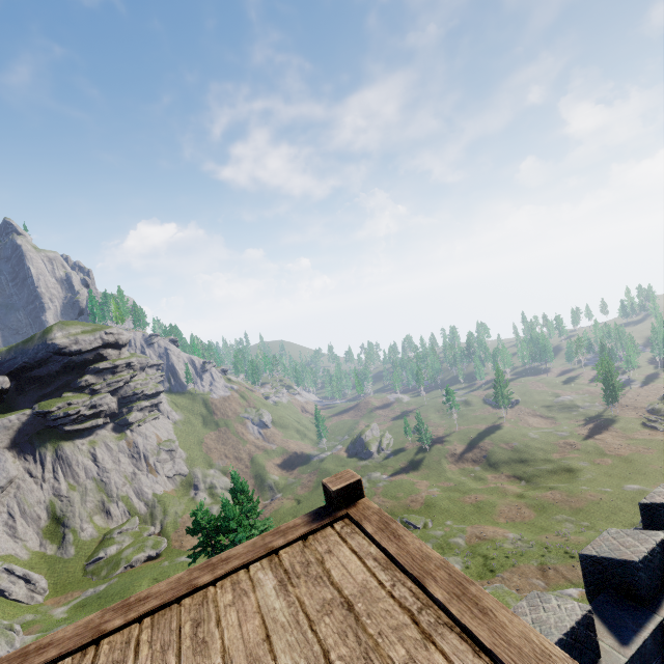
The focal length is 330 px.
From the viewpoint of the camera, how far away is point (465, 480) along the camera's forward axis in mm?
68500

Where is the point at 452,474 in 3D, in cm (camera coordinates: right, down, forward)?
(2630, 3104, 7225)

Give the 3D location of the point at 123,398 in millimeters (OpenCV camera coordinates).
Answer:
(-47971, 15432, 76562)

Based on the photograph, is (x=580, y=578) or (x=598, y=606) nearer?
(x=598, y=606)

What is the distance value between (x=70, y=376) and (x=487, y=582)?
80.8 metres

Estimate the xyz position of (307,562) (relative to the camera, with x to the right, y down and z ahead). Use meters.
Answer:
(-0.18, 1.75, 2.51)

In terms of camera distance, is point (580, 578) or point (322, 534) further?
point (580, 578)

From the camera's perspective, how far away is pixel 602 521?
45.6 meters

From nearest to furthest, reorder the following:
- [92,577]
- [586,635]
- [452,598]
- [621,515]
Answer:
[452,598] → [586,635] → [621,515] → [92,577]

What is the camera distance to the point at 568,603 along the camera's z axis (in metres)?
6.45

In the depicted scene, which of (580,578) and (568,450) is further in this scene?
(568,450)

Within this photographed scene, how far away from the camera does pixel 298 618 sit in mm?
2047

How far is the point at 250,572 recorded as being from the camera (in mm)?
2549

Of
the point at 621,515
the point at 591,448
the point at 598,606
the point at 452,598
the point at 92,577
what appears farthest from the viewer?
the point at 591,448

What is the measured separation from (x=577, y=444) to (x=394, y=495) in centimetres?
3984

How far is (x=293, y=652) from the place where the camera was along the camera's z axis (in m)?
1.84

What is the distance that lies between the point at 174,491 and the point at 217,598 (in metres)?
84.3

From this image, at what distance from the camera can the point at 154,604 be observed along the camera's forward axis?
236cm

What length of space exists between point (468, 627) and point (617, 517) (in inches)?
2504

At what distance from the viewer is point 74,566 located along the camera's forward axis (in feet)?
174

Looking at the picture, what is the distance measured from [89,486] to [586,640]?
79735 millimetres

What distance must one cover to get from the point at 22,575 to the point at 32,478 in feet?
59.0

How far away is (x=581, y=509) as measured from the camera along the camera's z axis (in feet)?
161
